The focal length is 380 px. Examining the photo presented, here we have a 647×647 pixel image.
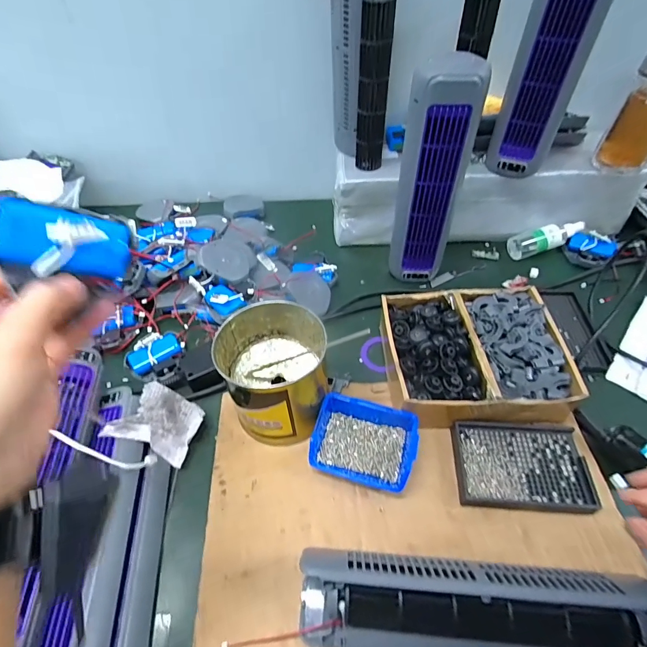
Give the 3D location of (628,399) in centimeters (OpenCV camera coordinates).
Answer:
(39.9, 9.9, 50.1)

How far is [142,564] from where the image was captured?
14.58 inches

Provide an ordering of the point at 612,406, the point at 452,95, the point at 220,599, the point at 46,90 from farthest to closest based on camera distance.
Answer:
the point at 46,90
the point at 612,406
the point at 452,95
the point at 220,599

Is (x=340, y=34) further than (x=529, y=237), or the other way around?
(x=529, y=237)

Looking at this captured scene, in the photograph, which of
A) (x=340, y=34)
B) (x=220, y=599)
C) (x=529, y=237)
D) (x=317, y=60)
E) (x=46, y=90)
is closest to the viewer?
(x=220, y=599)

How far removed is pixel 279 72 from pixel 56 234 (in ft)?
2.72

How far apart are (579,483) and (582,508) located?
0.03 m

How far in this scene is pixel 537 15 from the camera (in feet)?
1.53

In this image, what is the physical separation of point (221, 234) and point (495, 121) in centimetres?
48.0

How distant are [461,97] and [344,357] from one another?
34.2 centimetres

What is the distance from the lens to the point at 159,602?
1.203 ft

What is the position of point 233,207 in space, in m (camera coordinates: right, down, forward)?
(-0.170, -0.219, 0.723)

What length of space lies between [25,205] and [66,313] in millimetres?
73

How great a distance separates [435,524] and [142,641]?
295 millimetres

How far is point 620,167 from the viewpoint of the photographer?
1.978 feet

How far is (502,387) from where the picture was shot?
17.53 inches

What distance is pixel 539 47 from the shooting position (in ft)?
1.58

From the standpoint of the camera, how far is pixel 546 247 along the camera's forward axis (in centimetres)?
63.5

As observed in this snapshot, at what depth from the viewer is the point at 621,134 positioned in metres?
0.58

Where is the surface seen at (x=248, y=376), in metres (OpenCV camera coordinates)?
(-0.090, 0.065, 0.463)

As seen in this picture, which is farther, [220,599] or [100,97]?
[100,97]

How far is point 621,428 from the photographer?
0.43 metres

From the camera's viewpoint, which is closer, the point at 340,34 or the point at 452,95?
the point at 452,95
